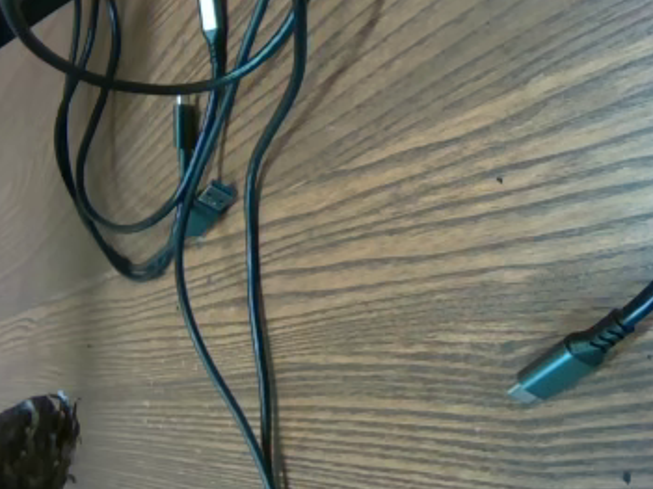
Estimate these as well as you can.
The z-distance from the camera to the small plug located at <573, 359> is 0.16m.
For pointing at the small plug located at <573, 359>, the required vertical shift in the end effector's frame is down.
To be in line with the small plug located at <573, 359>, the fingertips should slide 0.05m to the right.
